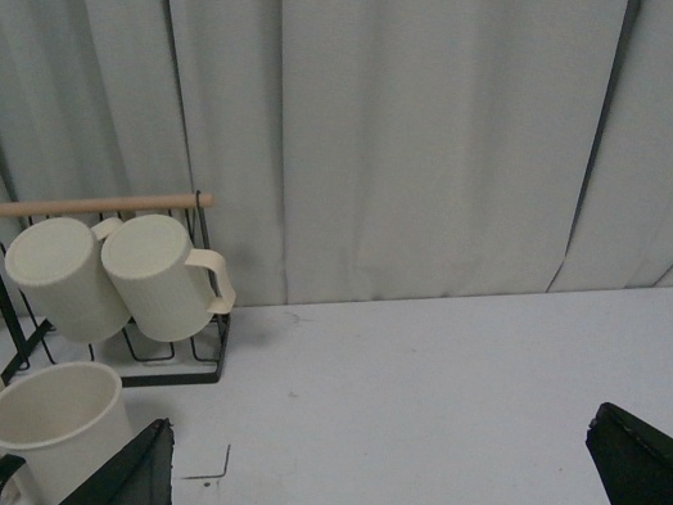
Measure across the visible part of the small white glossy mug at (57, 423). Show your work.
Actual size ≈ 8.5 cm
Edge pixels: (19, 457), (116, 374)
Size in the image = √((116 - 19)² + (457 - 374)²) = 128 px
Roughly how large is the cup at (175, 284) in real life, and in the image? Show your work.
Actual size ≈ 11.7 cm
Edge pixels: (136, 217), (201, 328)
Size in the image = √((201 - 136)² + (328 - 217)²) = 129 px
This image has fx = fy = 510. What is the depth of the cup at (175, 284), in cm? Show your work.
Distance from the camera = focal length · actual size / size in the image = 510 · 11.7 / 129 = 46.3 cm
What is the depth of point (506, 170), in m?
0.55
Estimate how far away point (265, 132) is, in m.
0.51
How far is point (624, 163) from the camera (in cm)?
54.2
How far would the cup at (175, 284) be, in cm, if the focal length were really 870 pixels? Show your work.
Distance from the camera = focal length · actual size / size in the image = 870 · 11.7 / 129 = 78.9 cm
